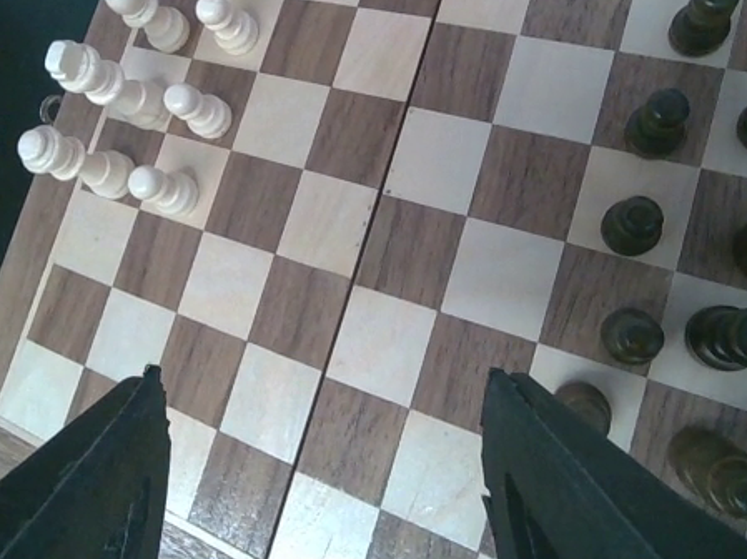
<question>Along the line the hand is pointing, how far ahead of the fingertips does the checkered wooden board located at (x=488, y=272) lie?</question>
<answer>approximately 0.095 m</answer>
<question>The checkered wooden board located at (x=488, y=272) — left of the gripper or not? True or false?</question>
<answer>false</answer>
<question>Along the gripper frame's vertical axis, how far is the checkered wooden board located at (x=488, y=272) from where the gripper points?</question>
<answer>down by 0.038 m</answer>
